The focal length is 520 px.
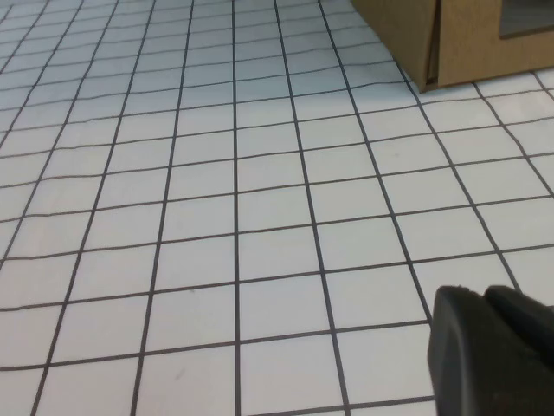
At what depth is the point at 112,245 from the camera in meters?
0.324

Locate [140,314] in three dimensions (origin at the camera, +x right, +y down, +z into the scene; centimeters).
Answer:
(-7.0, 5.3, 28.2)

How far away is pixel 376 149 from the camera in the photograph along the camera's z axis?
370 mm

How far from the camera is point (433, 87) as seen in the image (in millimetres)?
418

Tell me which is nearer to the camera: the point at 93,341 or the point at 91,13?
the point at 93,341

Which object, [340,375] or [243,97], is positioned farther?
[243,97]

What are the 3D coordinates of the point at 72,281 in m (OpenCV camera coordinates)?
(-0.115, 0.038, 0.305)

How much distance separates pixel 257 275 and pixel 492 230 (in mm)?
137

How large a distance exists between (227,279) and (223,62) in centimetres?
26.8

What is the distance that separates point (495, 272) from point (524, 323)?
0.200m

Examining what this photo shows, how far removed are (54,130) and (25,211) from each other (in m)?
0.101

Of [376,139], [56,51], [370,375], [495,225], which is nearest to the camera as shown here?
[370,375]

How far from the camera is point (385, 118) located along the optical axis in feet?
1.305

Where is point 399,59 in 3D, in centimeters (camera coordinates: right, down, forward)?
(11.0, -13.4, 45.5)

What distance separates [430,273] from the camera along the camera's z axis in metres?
0.284

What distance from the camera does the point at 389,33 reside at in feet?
1.541

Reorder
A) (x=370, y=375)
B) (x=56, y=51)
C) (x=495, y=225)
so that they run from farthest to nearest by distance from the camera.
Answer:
(x=56, y=51), (x=495, y=225), (x=370, y=375)

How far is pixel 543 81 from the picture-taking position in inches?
16.29

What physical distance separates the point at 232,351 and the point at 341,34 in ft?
1.193

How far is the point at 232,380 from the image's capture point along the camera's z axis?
0.248 meters

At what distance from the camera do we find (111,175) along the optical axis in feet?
1.240

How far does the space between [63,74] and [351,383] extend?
16.25 inches

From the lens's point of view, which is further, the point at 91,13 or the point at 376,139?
the point at 91,13
